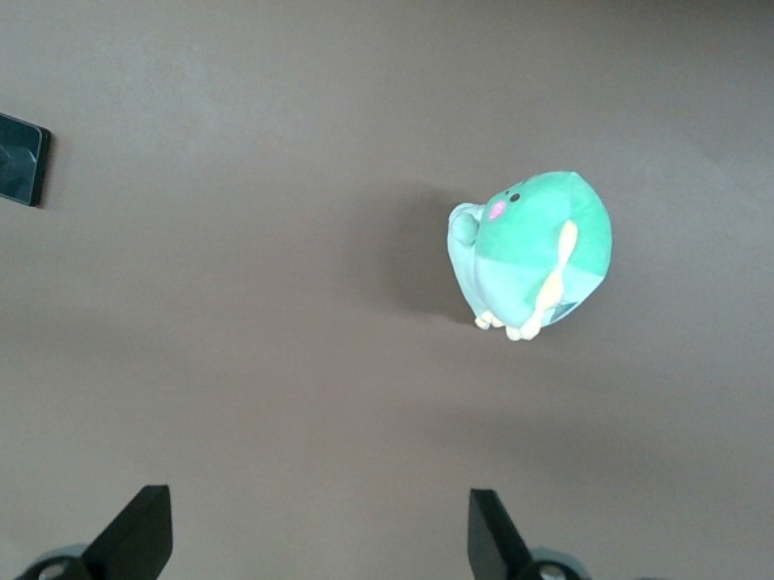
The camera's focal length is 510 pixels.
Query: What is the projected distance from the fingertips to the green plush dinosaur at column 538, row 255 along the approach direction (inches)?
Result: 9 in
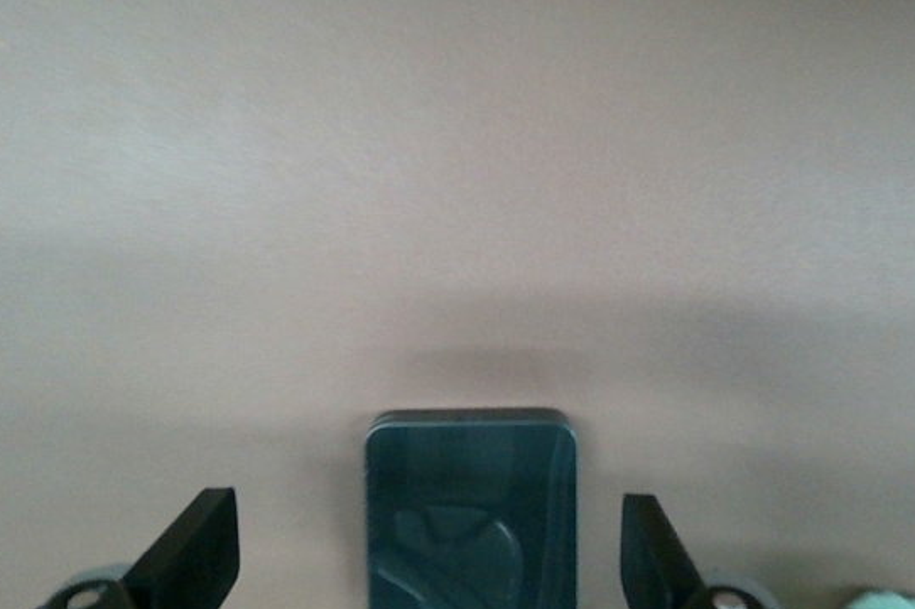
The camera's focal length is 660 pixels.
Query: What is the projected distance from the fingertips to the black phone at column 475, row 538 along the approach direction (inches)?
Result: 2 in
